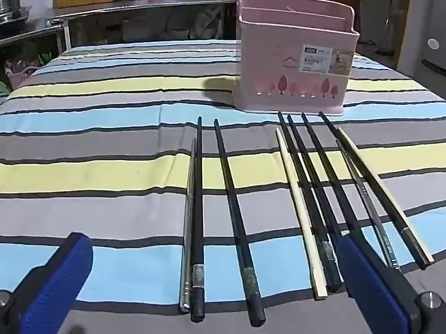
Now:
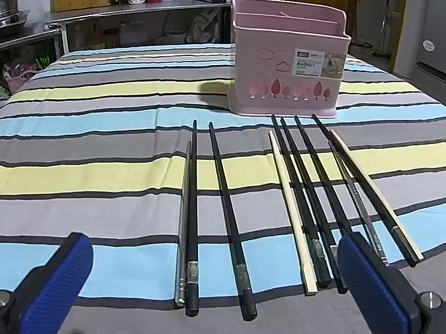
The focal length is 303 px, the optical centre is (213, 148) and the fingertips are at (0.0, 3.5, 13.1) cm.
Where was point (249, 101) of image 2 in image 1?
[255, 98]
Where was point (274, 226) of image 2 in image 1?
[282, 227]
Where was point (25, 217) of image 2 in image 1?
[24, 216]
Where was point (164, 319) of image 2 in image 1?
[168, 324]
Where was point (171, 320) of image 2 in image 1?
[175, 326]
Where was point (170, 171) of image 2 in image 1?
[175, 169]
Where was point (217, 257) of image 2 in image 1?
[223, 259]
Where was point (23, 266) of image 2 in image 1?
[22, 266]
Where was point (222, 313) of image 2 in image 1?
[229, 319]
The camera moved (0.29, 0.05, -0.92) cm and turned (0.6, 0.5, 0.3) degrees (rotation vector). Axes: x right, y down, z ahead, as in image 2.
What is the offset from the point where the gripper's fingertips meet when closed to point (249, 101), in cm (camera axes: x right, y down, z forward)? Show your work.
Match in image 1: (255, 98)
Lens distortion: small
With the camera's turn undone = (255, 98) rotated by (-0.6, -0.5, -0.3) degrees = (252, 101)
Disparity in x = 252 − 249 = 3 px, too small to triangulate
Depth ≈ 37.0 cm
Right of the camera = (x − centre x) × depth ÷ focal length = (249 − 213) × 37.0 ÷ 303 = 4.4 cm
Down from the camera = (y − centre y) × depth ÷ focal length = (101 − 148) × 37.0 ÷ 303 = -5.7 cm
Offset = (right, down, depth) − fingertips = (4.4, -5.7, 37.0) − (0.0, 3.5, 13.1) = (4.4, -9.2, 23.9) cm
Would closing now pinch that exact spot? no
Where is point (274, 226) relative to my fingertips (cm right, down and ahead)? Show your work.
Match in image 1: (282, 227)
Lens distortion: small
With the camera's turn undone = (282, 227) rotated by (-0.6, -0.5, -0.3) degrees = (280, 230)
Disparity in x = 280 − 274 = 6 px, too small to triangulate
Depth ≈ 22.4 cm
Right of the camera ≈ 4.7 cm
Down from the camera ≈ 6.0 cm
Offset = (right, down, depth) − fingertips = (4.7, 6.0, 22.4) − (0.0, 3.5, 13.1) = (4.7, 2.5, 9.3) cm
Would closing now pinch that exact spot? no
